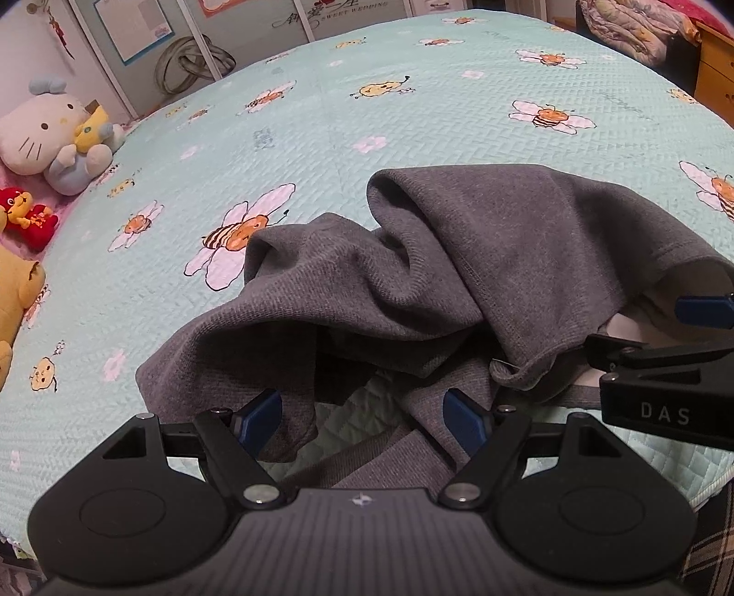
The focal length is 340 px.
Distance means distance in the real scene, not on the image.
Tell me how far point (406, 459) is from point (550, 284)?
0.505 ft

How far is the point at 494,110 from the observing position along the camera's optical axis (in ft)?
1.573

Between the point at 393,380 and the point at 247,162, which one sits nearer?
the point at 393,380

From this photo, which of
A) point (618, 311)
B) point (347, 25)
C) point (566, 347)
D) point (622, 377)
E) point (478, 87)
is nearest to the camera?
point (622, 377)

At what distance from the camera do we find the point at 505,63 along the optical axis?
595 mm

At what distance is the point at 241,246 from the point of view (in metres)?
0.424

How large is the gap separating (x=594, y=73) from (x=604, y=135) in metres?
0.342

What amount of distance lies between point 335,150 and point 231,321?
44.5 cm

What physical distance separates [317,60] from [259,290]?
42.75 inches

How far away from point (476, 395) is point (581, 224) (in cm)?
18.3

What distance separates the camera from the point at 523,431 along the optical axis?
0.279 ft

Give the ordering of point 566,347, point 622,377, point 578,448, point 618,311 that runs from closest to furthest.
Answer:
point 578,448 < point 622,377 < point 566,347 < point 618,311

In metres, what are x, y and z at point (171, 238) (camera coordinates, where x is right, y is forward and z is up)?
(-0.317, 0.491, 0.120)

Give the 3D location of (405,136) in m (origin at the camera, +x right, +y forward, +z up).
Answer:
(0.065, 0.481, 0.273)

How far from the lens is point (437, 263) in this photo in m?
0.197

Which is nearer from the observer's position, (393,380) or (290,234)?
(290,234)

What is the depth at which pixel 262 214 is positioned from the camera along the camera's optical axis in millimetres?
453

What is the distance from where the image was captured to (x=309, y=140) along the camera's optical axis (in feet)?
1.792

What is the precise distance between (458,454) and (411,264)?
0.121m

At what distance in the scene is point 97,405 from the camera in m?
0.341

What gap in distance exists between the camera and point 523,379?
0.184m

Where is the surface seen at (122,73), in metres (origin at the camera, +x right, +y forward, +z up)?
(-1.673, 1.464, 1.647)

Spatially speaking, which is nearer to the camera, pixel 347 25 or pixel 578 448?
pixel 578 448
